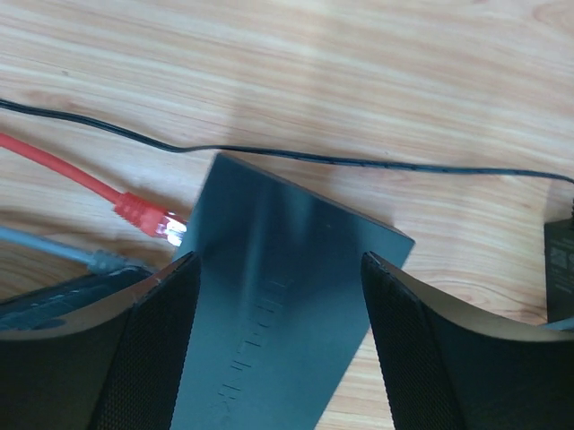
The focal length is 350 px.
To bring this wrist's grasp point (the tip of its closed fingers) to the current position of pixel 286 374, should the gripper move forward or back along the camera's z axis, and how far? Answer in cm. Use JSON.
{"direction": "forward", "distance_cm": 2.3}

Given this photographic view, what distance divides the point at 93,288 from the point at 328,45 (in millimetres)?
153

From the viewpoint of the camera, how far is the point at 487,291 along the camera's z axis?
198 mm

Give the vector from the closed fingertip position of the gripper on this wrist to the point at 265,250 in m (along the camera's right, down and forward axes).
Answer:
(-0.007, -0.004, 0.007)

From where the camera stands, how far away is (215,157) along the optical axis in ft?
0.480

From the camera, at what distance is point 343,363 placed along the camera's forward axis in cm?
17.2

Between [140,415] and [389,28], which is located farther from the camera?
[389,28]

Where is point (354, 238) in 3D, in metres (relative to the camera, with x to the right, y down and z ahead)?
(0.032, 0.011, 0.157)

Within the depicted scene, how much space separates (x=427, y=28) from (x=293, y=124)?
7.8cm

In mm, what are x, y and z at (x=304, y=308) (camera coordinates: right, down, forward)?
(10, 45, 163)

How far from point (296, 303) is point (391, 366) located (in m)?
0.060

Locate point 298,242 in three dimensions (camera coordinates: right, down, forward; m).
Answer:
(0.007, 0.013, 0.156)

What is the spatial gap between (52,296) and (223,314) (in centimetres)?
7.3

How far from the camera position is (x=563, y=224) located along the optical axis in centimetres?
18.4

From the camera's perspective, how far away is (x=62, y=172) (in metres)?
0.163

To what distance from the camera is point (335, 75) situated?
165 millimetres

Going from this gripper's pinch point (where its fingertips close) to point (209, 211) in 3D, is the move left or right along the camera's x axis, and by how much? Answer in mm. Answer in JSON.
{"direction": "left", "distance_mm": 31}

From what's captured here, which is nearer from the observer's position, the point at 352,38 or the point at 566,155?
the point at 352,38

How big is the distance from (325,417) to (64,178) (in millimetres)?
198

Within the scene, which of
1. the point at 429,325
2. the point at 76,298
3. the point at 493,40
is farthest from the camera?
the point at 493,40

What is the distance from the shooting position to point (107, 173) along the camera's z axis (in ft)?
0.552

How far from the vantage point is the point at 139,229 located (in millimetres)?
162

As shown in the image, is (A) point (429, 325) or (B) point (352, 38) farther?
(B) point (352, 38)

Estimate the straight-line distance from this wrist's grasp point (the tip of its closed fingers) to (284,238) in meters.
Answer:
0.011

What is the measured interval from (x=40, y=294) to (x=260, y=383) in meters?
0.109

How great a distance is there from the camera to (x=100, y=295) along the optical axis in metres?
0.151

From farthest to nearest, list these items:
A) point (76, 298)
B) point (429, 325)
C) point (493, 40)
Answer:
point (493, 40) > point (76, 298) > point (429, 325)
